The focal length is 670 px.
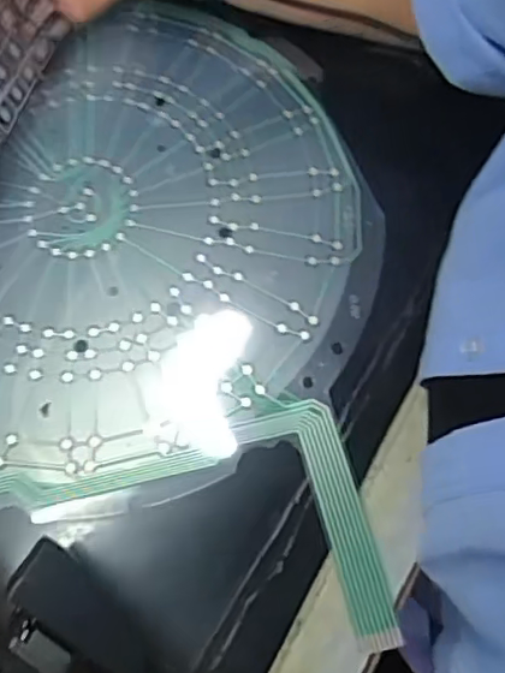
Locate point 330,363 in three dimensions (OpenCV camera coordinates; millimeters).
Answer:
(42, 13, 387)

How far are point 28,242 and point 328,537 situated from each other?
0.800ft

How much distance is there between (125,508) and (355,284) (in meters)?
0.180

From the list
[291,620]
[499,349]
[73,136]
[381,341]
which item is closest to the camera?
[499,349]

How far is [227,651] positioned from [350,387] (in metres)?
0.144

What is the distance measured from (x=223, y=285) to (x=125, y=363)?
0.074m

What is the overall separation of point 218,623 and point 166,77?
338mm

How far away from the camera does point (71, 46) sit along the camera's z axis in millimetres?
454

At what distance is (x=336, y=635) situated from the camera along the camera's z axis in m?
0.351

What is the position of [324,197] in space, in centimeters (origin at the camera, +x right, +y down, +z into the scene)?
(4.4, -8.9, 42.3)

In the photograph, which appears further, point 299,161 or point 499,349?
point 299,161

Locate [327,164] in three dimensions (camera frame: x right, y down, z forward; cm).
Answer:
(4.7, -11.2, 42.8)

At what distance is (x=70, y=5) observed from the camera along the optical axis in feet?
1.399

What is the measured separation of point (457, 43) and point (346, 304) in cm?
15.5

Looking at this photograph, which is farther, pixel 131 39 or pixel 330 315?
pixel 131 39

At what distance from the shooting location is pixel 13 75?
1.310 feet

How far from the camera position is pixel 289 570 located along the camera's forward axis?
1.176ft

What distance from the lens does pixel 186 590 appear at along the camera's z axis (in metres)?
0.350

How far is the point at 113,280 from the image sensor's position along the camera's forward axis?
401 millimetres

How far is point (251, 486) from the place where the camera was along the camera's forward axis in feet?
1.204

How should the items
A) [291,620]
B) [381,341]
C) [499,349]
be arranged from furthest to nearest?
[381,341] → [291,620] → [499,349]

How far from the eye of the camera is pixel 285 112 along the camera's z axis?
0.441 meters

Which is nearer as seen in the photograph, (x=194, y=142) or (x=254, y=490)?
(x=254, y=490)
